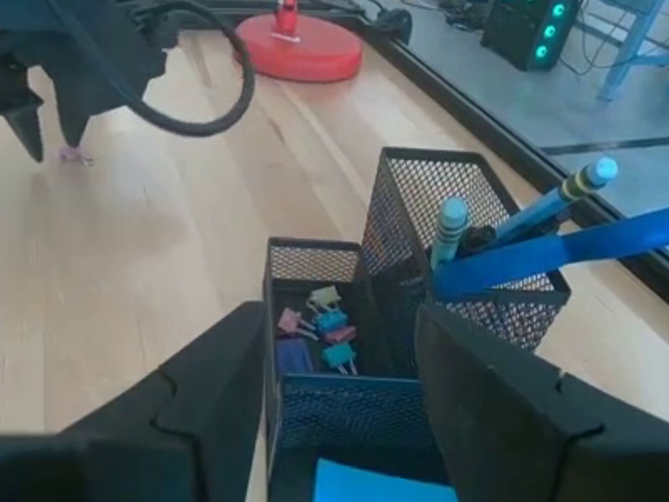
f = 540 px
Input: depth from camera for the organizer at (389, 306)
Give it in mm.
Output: 285 millimetres
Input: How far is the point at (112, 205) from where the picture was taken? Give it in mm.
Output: 361 millimetres
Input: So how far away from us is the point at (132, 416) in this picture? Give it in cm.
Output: 6.0 centimetres
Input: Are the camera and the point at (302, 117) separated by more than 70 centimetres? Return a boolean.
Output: false
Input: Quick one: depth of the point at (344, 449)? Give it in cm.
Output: 24.9 centimetres
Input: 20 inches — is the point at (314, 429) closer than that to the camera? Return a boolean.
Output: true
